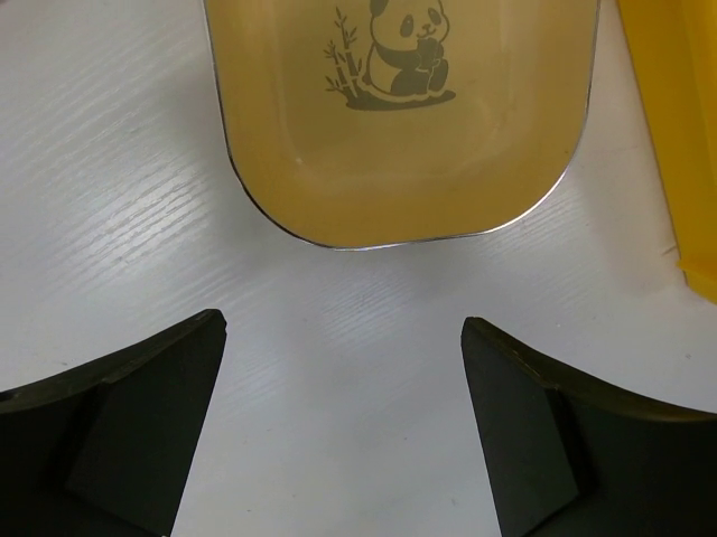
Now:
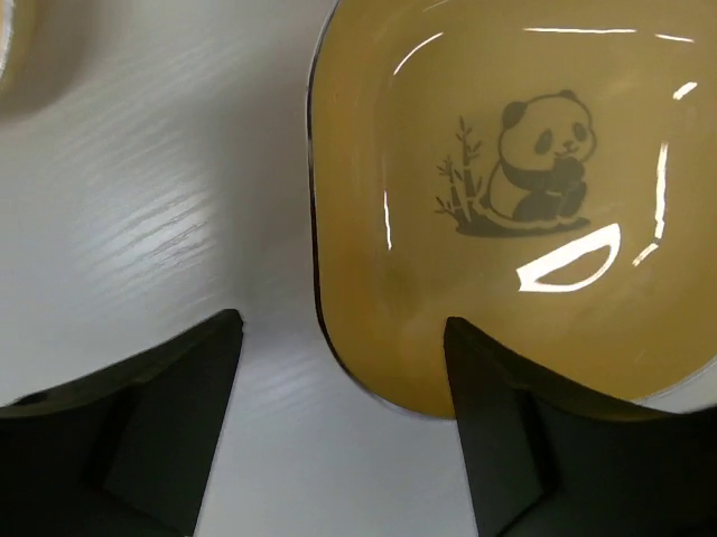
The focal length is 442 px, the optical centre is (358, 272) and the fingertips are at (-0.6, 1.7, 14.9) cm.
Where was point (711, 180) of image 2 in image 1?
[543, 52]
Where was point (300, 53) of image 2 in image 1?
out of view
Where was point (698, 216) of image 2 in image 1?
[536, 82]
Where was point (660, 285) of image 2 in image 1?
[516, 142]
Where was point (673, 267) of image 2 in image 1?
[524, 126]
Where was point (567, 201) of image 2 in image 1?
[434, 77]
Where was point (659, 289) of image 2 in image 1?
[516, 145]
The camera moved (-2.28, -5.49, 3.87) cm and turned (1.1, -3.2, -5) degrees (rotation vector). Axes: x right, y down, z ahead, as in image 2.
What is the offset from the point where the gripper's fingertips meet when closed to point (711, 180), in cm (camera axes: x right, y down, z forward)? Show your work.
Match in image 1: (543, 52)
Lens distortion: small
Without the rotation = (543, 52) rotated by (-1.1, 3.2, 5) degrees = (590, 75)
Shift in x = 590 - 711 = -121 px
Pixels from centre = 590 - 358 = 232 px
Depth = (focal length × move right - pixels from centre × move ahead) / shift = (442 × (-2.28) - 232 × 3.87) / (-121) = (-1007.76 - 897.84) / (-121) = -1905.6 / (-121) = 15.7 cm
Right of the camera ≈ 12.7 cm
Down from the camera ≈ -3.3 cm
From the fingertips = (right, down, depth) - fingertips = (12.7, -3.3, 15.7) - (-0.6, 1.7, 14.9) = (13.3, -5.0, 0.8) cm
Is that point where the fingertips would close? no
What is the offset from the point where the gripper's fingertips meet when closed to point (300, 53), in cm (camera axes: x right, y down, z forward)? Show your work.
Match in image 1: out of view, so can't triangulate
Depth ≈ 13.1 cm
Right of the camera = (x - centre x) × depth / focal length = (300 - 358) × 13.1 / 442 = -1.7 cm
Down from the camera = (y - centre y) × depth / focal length = (53 - 272) × 13.1 / 442 = -6.5 cm
From the fingertips = (right, down, depth) - fingertips = (-1.7, -6.5, 13.1) - (-0.6, 1.7, 14.9) = (-1.1, -8.2, -1.8) cm
Is that point where the fingertips would close? no
